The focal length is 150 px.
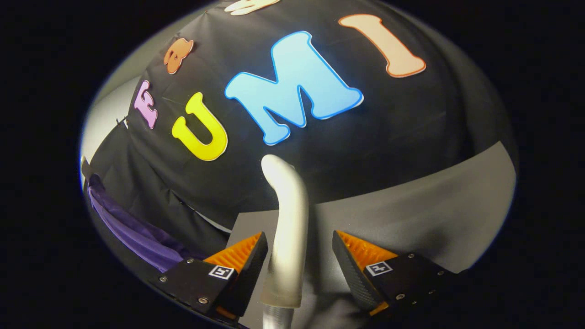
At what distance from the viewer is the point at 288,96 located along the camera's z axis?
0.370m

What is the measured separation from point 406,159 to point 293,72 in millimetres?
474

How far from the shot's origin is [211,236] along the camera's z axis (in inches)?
34.34

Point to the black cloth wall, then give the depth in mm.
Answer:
(365, 137), 409 mm

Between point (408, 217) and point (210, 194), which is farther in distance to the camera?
point (210, 194)

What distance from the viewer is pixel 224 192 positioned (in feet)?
2.385

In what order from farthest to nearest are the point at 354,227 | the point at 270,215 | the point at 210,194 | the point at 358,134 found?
1. the point at 210,194
2. the point at 358,134
3. the point at 270,215
4. the point at 354,227

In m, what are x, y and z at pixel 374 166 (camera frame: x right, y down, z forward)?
(0.268, -0.017, 0.466)

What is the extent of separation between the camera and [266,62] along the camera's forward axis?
0.304 m

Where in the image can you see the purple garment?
(132,228)

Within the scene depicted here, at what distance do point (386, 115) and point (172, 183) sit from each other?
1.166 metres

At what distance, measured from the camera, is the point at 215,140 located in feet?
1.709

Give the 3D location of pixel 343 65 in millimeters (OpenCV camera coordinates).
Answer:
(118, -308, 278)

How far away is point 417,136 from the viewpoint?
35.5 centimetres

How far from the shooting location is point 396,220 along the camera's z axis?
5.28 inches

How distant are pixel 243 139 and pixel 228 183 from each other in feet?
0.979

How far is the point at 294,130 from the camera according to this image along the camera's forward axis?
0.441 metres

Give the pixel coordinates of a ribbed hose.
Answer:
(276, 317)

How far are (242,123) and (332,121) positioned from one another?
0.289m

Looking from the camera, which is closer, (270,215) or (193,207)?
(270,215)

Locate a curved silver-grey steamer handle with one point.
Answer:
(288, 233)
